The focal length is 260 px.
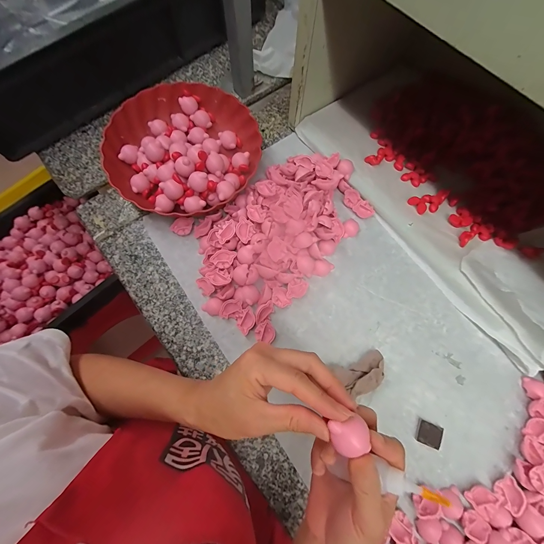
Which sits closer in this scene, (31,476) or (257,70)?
(31,476)

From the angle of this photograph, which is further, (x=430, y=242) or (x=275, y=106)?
(x=275, y=106)

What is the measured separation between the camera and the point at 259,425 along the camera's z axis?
0.19 meters

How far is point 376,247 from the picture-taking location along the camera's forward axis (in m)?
0.42

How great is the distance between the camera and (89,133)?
46.9cm

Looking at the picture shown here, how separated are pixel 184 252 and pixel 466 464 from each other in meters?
0.48

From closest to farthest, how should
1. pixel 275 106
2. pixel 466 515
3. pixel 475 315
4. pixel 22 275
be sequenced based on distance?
pixel 466 515 < pixel 475 315 < pixel 275 106 < pixel 22 275

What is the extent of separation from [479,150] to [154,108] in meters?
0.55

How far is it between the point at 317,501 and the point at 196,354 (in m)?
0.22

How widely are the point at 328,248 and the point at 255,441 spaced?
0.962 feet

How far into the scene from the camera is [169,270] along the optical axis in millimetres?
405

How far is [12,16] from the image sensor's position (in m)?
0.55

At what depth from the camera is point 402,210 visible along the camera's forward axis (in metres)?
0.42

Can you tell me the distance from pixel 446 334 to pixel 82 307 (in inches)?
26.90

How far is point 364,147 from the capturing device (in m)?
0.46

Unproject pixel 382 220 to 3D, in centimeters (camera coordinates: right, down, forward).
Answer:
(18.4, -8.5, 43.1)

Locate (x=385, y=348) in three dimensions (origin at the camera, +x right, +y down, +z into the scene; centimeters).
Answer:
(16.4, 11.1, 37.6)

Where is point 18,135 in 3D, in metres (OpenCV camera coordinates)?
(-0.395, -0.213, 0.405)

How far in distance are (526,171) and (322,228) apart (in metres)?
0.34

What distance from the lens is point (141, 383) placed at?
257 millimetres

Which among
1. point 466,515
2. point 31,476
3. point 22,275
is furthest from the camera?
point 22,275

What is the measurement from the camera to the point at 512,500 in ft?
1.02

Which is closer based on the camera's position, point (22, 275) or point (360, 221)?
point (360, 221)
